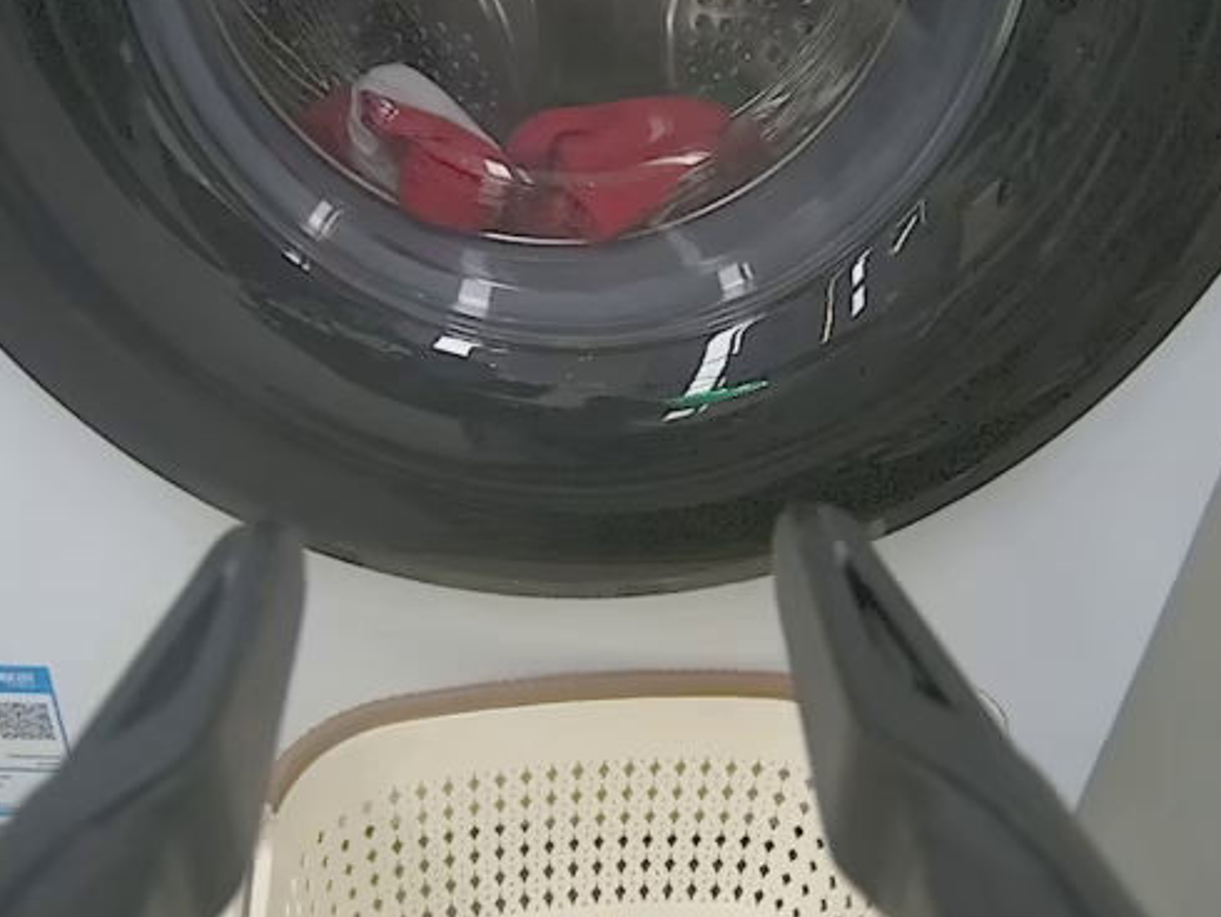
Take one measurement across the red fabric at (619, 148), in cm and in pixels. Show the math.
True size ≈ 5.3 cm
Endpoints: (615, 103), (628, 229)
Size in the image = √((628 - 615)² + (229 - 103)²) = 127 px
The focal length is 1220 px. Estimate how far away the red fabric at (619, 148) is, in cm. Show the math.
Distance = focal length · true size / size in the image = 1220 · 5.3 / 127 = 50.9 cm
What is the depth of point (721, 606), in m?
0.546
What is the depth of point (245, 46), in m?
0.471
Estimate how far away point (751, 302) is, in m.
0.466
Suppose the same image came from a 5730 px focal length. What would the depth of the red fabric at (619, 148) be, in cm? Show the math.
Distance = focal length · true size / size in the image = 5730 · 5.3 / 127 = 239.1 cm
